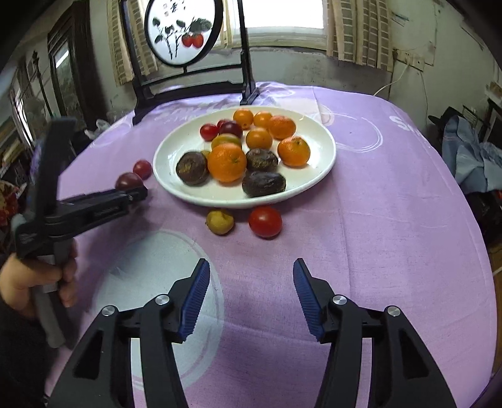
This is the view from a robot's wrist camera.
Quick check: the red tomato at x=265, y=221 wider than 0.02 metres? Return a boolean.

true

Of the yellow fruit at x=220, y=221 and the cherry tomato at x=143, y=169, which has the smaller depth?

yellow fruit

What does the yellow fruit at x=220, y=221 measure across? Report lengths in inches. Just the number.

1.1

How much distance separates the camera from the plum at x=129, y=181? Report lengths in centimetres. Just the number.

20.5

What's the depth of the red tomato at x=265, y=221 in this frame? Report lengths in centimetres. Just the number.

17.3

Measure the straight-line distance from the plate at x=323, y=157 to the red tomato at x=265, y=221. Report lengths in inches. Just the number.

5.2

